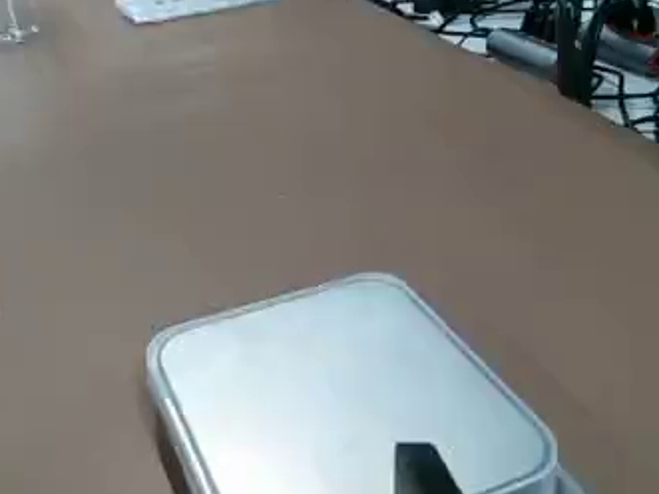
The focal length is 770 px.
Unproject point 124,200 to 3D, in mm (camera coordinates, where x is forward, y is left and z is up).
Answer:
(566, 155, 35)

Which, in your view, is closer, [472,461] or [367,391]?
[472,461]

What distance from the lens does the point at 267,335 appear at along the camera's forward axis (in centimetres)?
38.1

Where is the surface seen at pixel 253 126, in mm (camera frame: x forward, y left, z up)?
(673, 67, 107)

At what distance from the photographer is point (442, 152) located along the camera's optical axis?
2.063 feet

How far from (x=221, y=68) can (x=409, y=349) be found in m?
0.499

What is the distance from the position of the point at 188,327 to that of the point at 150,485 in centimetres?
7.6

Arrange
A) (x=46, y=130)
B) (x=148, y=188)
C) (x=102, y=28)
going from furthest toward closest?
1. (x=102, y=28)
2. (x=46, y=130)
3. (x=148, y=188)

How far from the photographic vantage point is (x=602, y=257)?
50.7cm

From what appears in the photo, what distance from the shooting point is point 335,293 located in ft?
1.342

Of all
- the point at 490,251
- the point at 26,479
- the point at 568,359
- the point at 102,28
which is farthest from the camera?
the point at 102,28

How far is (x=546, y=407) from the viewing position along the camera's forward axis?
0.400 metres

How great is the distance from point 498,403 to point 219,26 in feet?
2.226

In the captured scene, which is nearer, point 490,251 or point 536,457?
point 536,457

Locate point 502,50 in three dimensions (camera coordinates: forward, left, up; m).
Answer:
(0.811, -0.176, 0.203)

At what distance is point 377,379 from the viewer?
361 millimetres

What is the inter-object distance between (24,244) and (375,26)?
532 mm

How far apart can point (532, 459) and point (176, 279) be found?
0.244 m

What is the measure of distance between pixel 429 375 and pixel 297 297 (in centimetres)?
8.0

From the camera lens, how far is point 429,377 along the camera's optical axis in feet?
1.198

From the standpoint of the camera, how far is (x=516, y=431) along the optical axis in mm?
341

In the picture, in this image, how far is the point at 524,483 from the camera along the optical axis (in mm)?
318
